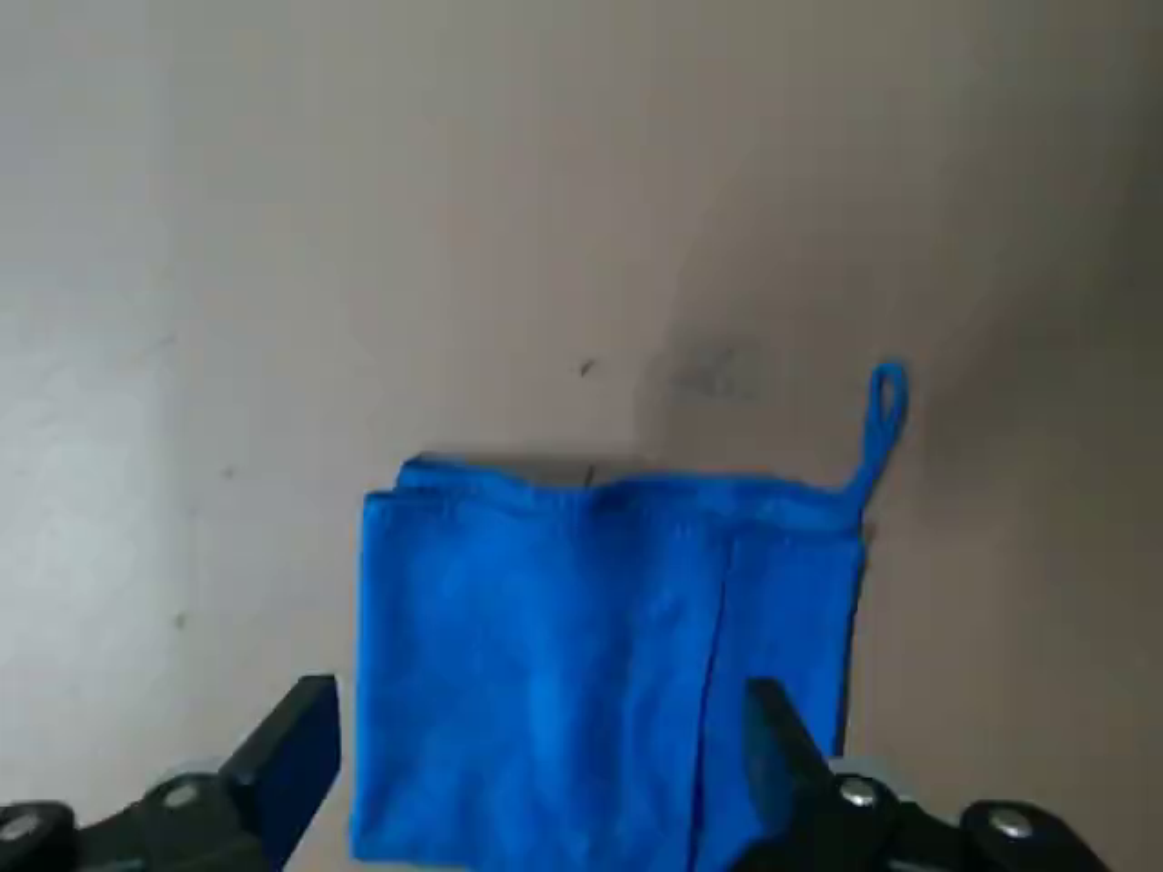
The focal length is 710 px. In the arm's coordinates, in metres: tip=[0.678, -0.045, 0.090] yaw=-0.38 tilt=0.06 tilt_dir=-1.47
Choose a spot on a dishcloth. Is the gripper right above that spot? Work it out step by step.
Dishcloth: at (607, 656)
Going straight down, the gripper lands at: (552, 565)
Gap right in the picture ≈ 0.018 m
Gap up in the picture ≈ -0.034 m
Picture right, in the arm's axes = (cos(yaw), sin(yaw)) = (cos(-0.38), sin(-0.38)) = (0.929, -0.371)
Picture up, in the arm's axes = (-sin(yaw), cos(yaw)) = (0.371, 0.929)
Move = gap right * picture right + gap up * picture up = 0.018 * (0.929, -0.371) + (-0.034) * (0.371, 0.929) = (0.004, -0.038) m
New position = tip + move = (0.678, -0.045) + (0.004, -0.038) = (0.682, -0.083) m
Length of the move = sqrt(0.004^2 + (-0.038)^2) = 0.038 m
Lined up (within 0.02 m)? 0.038 >= 0.02, so no
